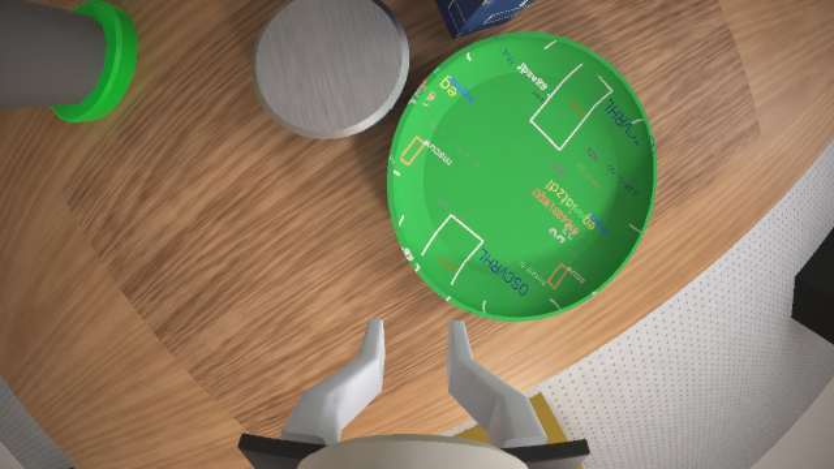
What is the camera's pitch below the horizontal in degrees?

73 degrees

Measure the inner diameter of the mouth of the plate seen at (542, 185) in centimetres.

18 centimetres

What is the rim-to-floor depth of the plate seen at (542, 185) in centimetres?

2 centimetres

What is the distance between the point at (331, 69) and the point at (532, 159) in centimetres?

13 centimetres

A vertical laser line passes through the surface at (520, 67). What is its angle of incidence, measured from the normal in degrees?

21 degrees

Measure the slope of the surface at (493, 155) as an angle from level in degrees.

0 degrees

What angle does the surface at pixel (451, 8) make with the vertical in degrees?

0 degrees

